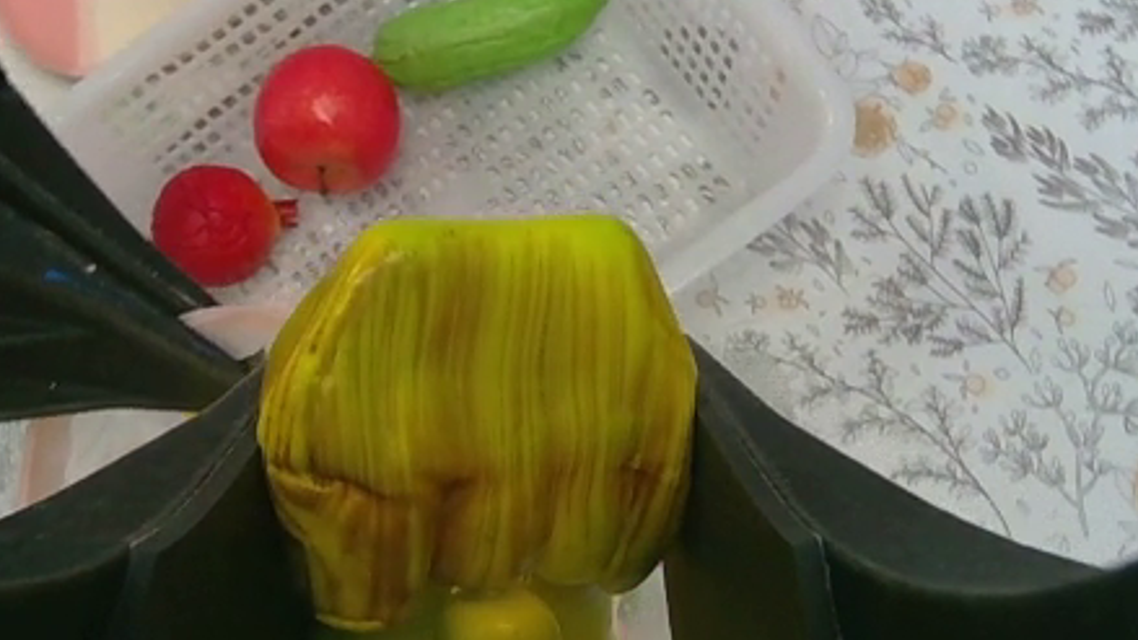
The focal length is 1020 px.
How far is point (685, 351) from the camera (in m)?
0.115
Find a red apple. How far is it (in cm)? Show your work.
Position in the image: (327, 107)
Edge pixels: (327, 45), (327, 193)
Size in pixels = 193 − 45 = 148 px
Physical size ≈ 7.8 cm
Distance = focal length × physical size / size in pixels = 1020 × 7.8 / 148 = 53.8 cm
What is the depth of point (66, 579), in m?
0.057
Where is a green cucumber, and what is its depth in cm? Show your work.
Position in the image: (483, 34)
Edge pixels: (376, 62), (604, 2)
Size in pixels = √((604 − 376)² + (62 − 2)²) = 236 px
Physical size ≈ 12.9 cm
Distance = focal length × physical size / size in pixels = 1020 × 12.9 / 236 = 55.8 cm
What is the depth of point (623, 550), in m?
0.112
